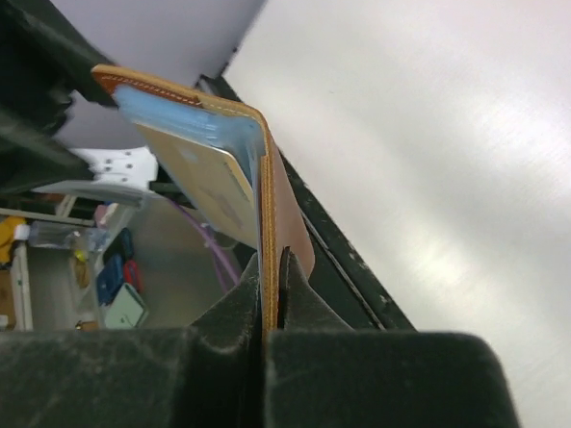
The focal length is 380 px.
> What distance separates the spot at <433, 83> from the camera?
Estimated at 39.6 cm.
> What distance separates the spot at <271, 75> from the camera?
Estimated at 58.5 cm.
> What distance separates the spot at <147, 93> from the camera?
Estimated at 14.4 cm.
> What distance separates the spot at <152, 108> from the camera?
Estimated at 14.5 cm.
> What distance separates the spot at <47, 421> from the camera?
Estimated at 3.0 cm.
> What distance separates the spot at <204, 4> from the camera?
Estimated at 63.9 cm.
